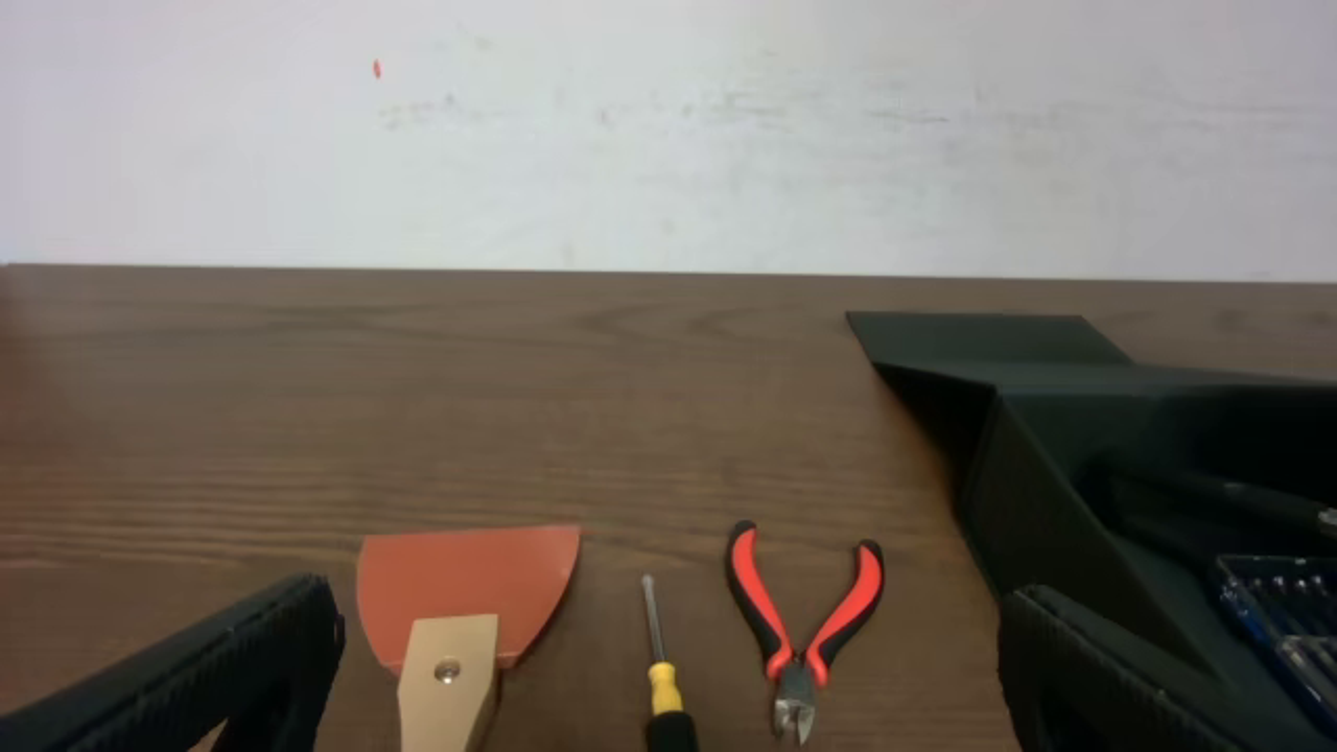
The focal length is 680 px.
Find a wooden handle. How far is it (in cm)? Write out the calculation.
Location: (448, 675)
Opposite edges: (400, 683), (494, 683)
Size in the image = 494 − 400 = 94 px
True size ≈ 3.4 cm
Distance = focal length × true size / size in the image = 680 × 3.4 / 94 = 24.6 cm
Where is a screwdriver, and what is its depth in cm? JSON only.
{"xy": [665, 709], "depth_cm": 25.0}
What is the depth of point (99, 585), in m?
0.303
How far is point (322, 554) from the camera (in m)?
0.324
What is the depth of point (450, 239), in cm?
64.3
